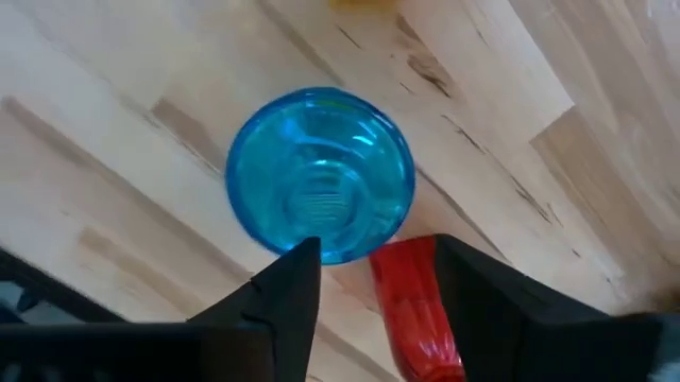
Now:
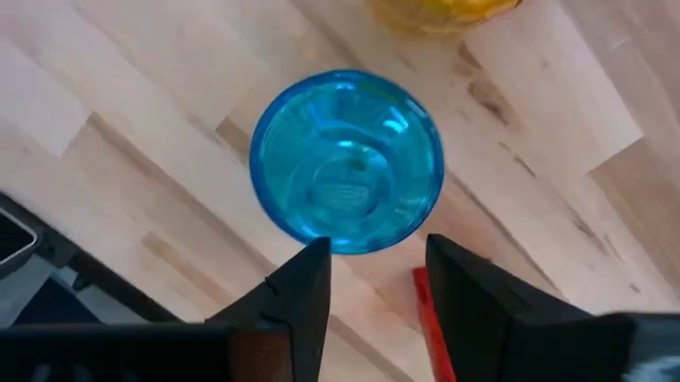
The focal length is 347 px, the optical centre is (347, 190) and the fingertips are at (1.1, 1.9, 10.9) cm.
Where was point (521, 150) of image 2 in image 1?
[463, 121]
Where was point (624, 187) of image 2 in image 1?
[560, 154]
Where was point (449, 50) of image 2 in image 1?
[388, 21]
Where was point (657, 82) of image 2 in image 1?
[582, 52]
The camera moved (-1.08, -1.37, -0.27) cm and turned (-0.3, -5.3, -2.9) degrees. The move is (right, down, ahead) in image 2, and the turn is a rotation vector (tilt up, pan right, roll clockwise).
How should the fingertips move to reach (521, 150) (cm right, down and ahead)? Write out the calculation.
Same point in image 1: (463, 121)
Lens distortion: small
Corrected for the turn = (463, 121) rotated by (0.3, 5.3, 2.9) degrees = (504, 124)
Parallax in y = 124 - 150 = -26 px
Pixels from centre = 124 - 190 = -66 px
Depth = (focal length × move down - pixels from centre × move ahead) / parallax = (347 × (-1.37) - (-66) × (-0.27)) / (-26) = (-475.39 - 17.82) / (-26) = -493.21 / (-26) = 19.0 cm
Right of the camera = (x - centre x) × depth / focal length = (521 - 347) × 19.0 / 347 = 9.5 cm
Down from the camera = (y - centre y) × depth / focal length = (150 - 190) × 19.0 / 347 = -2.2 cm
Offset = (right, down, depth) - fingertips = (9.5, -2.2, 19.0) - (1.1, 1.9, 10.9) = (8.4, -4.1, 8.1) cm
Would the fingertips close on that exact spot? no
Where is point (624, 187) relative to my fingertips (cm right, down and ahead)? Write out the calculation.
Same point in image 1: (560, 154)
Lens distortion: small
Corrected for the turn = (560, 154) rotated by (0.3, 5.3, 2.9) degrees = (609, 162)
Parallax in y = 162 - 187 = -25 px
Pixels from centre = 162 - 190 = -28 px
Depth = (focal length × move down - pixels from centre × move ahead) / parallax = (347 × (-1.37) - (-28) × (-0.27)) / (-25) = (-475.39 - 7.56) / (-25) = -482.95 / (-25) = 19.3 cm
Right of the camera ≈ 15.6 cm
Down from the camera ≈ -0.2 cm
Offset = (right, down, depth) - fingertips = (15.6, -0.2, 19.3) - (1.1, 1.9, 10.9) = (14.5, -2.1, 8.4) cm
Would the fingertips close on that exact spot? no
